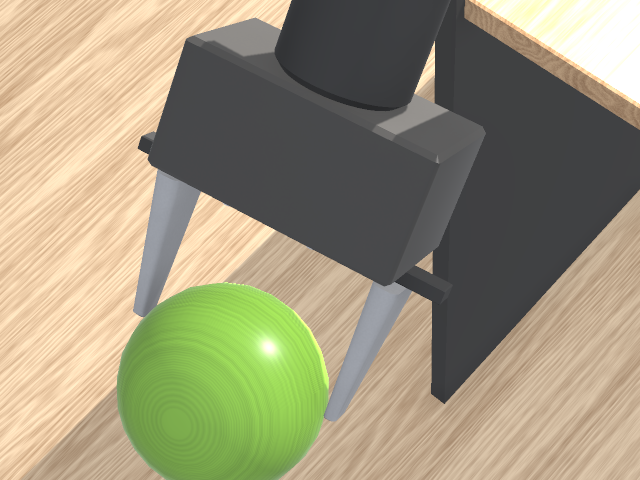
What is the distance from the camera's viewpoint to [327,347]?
5.835 feet

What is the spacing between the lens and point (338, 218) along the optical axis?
0.499m

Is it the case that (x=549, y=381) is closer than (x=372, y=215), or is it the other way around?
(x=372, y=215)

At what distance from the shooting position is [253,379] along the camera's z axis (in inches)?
20.62

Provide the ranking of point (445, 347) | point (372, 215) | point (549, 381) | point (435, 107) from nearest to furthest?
point (372, 215) → point (435, 107) → point (445, 347) → point (549, 381)

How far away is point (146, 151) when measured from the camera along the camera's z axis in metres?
0.547

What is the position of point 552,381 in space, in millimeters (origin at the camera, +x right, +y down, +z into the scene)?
(271, 165, 1739)

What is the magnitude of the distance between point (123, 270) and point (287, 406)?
134.0cm

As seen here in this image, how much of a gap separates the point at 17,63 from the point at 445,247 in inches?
32.96

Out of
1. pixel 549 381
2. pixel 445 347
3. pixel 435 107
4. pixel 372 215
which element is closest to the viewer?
pixel 372 215

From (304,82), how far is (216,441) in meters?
0.131

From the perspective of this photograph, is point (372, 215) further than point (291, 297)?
No

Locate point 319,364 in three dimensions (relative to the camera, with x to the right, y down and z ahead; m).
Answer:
(0.000, 0.046, 0.548)

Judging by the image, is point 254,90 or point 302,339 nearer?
point 254,90

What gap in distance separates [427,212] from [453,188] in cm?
2.5

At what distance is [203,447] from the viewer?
52.7 centimetres

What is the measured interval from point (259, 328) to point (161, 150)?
0.073 metres

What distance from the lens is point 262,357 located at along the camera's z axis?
527mm

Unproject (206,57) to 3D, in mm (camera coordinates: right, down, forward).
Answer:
(-38, -62, 503)

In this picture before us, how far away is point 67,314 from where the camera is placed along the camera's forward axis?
182.2 centimetres

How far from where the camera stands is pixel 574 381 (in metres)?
1.737

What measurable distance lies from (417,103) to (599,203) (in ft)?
4.147

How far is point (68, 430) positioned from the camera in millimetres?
1744
